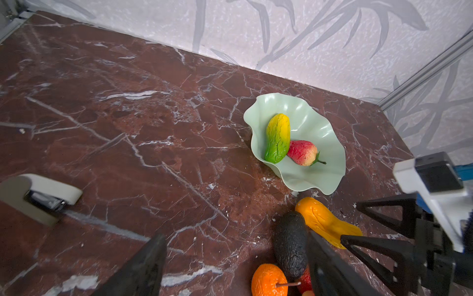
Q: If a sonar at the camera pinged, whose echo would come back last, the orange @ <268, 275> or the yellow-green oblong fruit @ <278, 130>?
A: the yellow-green oblong fruit
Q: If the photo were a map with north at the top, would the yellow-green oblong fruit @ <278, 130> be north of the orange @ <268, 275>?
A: yes
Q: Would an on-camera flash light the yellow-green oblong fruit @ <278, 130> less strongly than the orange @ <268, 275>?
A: yes
